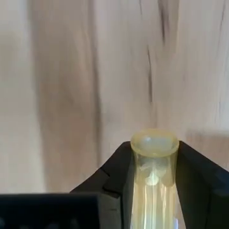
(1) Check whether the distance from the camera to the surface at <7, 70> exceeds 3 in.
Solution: Yes.
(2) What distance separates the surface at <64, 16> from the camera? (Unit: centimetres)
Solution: Approx. 12.2 cm.
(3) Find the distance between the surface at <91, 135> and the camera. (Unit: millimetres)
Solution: Approx. 142 mm.
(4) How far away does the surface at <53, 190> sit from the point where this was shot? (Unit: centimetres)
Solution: Approx. 16.1 cm.
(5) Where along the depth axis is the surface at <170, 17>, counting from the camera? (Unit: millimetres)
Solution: Approx. 113 mm.
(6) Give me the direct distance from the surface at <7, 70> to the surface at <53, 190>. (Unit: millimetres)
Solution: Approx. 92 mm.
